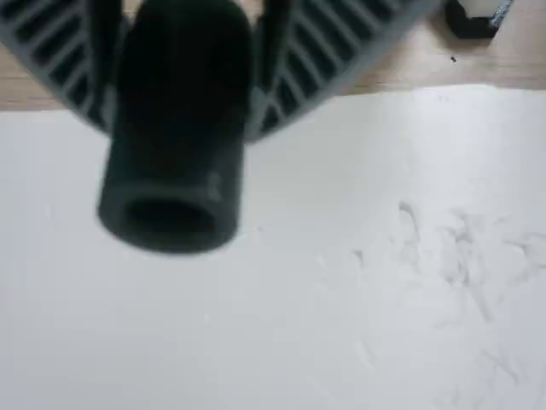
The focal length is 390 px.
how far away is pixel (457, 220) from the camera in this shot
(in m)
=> Around 0.24 metres.
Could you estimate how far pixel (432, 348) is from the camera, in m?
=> Around 0.25 metres.
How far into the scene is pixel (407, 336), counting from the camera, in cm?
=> Around 25 centimetres.
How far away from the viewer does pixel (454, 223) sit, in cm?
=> Around 24 centimetres.
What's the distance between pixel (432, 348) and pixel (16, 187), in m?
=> Around 0.28 metres.
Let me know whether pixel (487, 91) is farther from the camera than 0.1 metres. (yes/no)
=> Yes.
